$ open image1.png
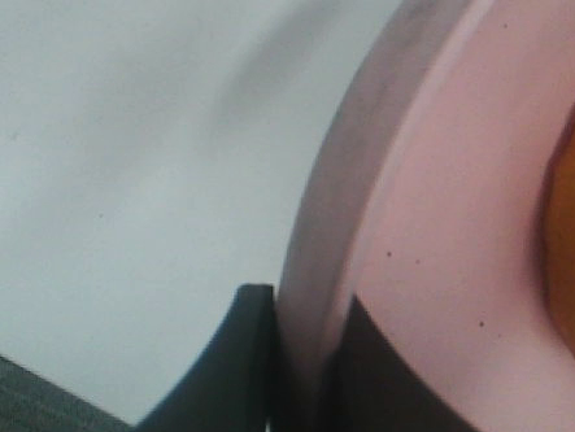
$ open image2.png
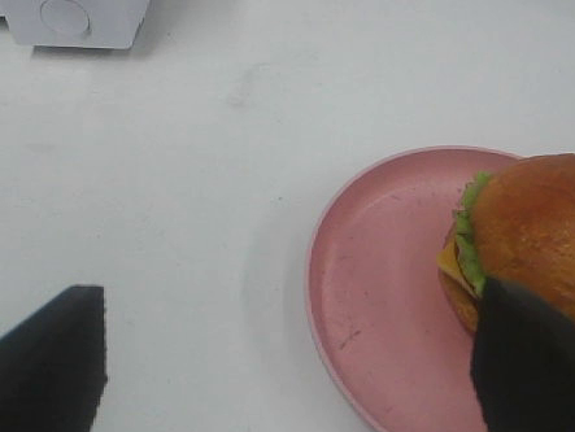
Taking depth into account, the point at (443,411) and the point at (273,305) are 0.113 m apart.
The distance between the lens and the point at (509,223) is 0.332 m.
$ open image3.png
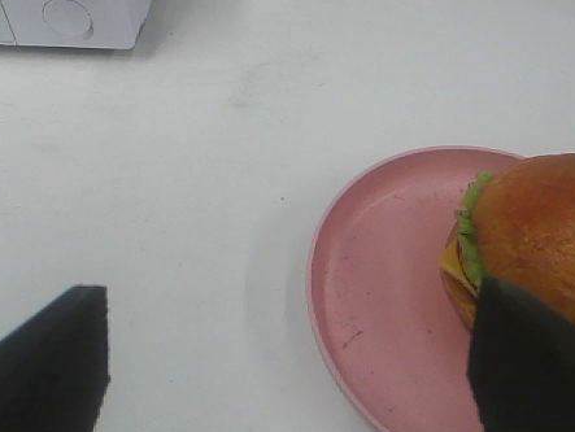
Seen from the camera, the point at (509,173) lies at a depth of 0.354 m.
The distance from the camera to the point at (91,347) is 0.111 m.
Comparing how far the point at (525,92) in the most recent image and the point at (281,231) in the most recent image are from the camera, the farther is the point at (525,92) in the most recent image.
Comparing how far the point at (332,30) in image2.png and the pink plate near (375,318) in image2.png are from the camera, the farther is the point at (332,30) in image2.png.
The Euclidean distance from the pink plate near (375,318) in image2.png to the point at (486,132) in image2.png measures 0.185 m.
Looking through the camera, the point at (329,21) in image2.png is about 0.564 m away.
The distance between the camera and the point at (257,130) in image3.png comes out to 0.485 m.
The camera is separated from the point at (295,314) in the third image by 0.398 m.
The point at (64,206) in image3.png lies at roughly 0.441 m from the camera.
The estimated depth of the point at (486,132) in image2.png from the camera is 0.488 m.
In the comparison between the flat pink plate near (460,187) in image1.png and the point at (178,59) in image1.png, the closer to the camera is the flat pink plate near (460,187) in image1.png.
